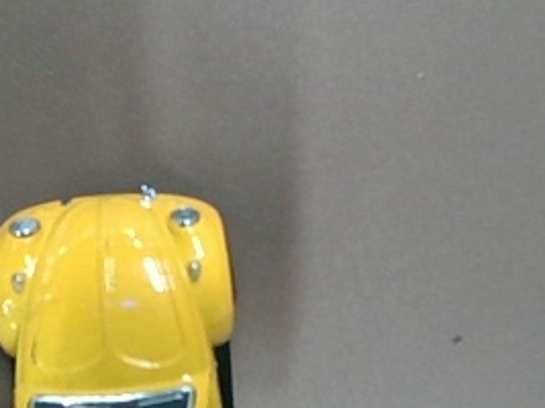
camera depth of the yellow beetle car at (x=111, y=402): 133 millimetres
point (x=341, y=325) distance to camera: 173 millimetres
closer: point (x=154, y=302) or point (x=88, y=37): point (x=154, y=302)
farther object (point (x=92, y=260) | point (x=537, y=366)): point (x=537, y=366)
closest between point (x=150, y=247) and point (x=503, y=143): point (x=150, y=247)
